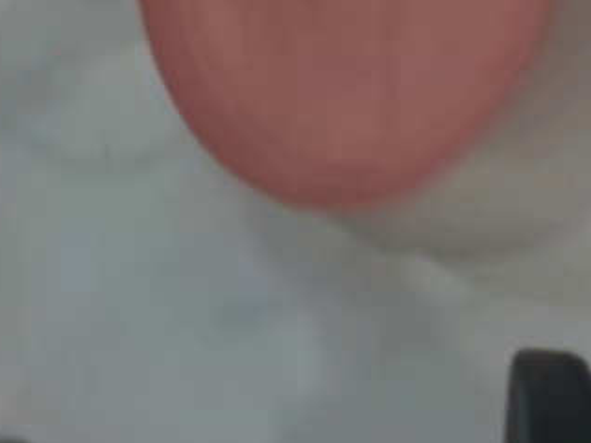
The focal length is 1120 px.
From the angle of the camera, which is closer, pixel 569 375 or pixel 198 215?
pixel 569 375

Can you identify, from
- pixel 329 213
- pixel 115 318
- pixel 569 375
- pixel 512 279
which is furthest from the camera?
pixel 115 318

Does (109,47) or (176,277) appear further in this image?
(109,47)

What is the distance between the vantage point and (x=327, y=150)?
0.395 metres

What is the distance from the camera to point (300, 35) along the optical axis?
0.409 metres

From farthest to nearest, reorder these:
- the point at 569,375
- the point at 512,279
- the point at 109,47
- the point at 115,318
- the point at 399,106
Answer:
the point at 109,47
the point at 115,318
the point at 512,279
the point at 399,106
the point at 569,375

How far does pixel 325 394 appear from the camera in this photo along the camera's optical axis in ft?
1.454

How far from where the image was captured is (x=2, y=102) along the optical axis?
0.608 meters

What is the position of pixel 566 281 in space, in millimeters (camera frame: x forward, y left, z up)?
(402, -96, -21)

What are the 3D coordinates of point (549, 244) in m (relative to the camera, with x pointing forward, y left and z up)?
(0.410, -0.092, -0.008)

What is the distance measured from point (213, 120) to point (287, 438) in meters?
0.128

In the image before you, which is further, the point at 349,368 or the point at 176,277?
the point at 176,277

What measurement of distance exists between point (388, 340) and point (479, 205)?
6.2 centimetres

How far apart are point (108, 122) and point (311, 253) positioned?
5.84 inches

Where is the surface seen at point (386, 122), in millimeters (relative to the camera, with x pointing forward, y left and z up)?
(379, -31, 33)

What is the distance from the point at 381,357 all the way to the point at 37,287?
197mm

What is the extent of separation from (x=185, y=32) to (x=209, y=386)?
0.486ft

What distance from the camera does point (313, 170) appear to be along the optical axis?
0.397 m

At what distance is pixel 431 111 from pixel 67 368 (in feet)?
0.792

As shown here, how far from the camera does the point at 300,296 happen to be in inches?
18.23

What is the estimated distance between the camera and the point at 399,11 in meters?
0.378

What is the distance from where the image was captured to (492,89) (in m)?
0.343

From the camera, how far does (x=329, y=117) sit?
1.304 ft
